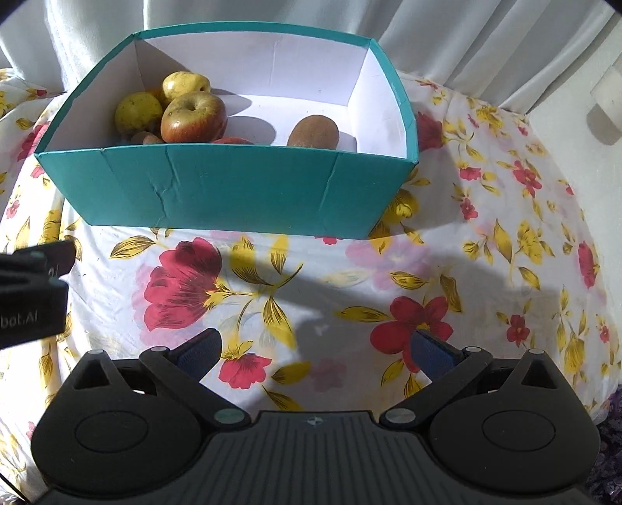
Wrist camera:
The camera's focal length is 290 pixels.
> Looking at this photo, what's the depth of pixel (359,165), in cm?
Roughly 17.3 centimeters
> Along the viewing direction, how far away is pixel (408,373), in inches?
Roughly 8.9 inches
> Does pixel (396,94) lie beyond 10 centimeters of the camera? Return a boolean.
True
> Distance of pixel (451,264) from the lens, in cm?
Roughly 27.6 centimeters
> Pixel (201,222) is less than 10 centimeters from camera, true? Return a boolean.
False
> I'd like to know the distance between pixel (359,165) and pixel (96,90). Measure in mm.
Roughly 270 millimeters
